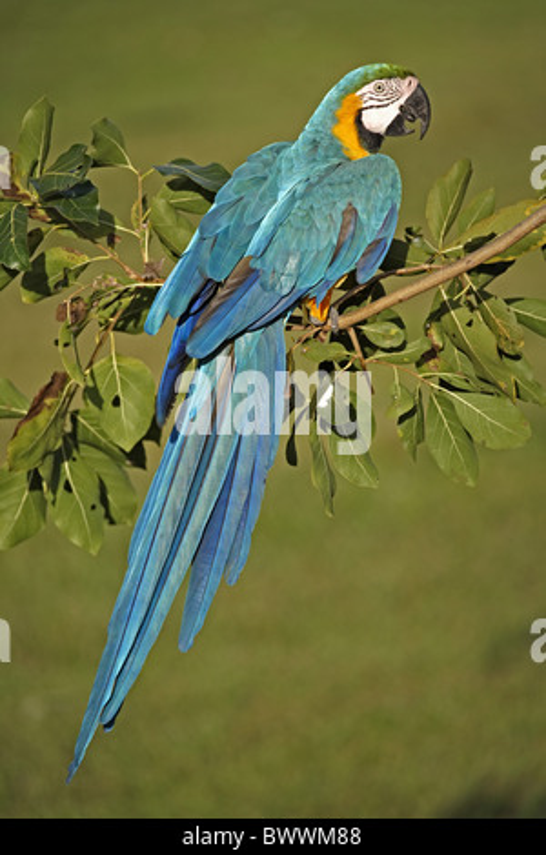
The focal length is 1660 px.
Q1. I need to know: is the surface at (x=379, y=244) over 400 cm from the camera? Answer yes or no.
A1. No

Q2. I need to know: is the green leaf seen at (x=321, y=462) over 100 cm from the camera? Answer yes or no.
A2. Yes

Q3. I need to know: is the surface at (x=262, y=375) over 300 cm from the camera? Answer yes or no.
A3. No

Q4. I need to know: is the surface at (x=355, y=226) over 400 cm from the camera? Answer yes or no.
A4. No

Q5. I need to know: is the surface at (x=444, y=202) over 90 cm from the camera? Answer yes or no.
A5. Yes

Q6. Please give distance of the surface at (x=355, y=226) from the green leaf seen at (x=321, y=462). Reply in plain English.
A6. Straight-line distance, the surface at (x=355, y=226) to the green leaf seen at (x=321, y=462): 28 cm.

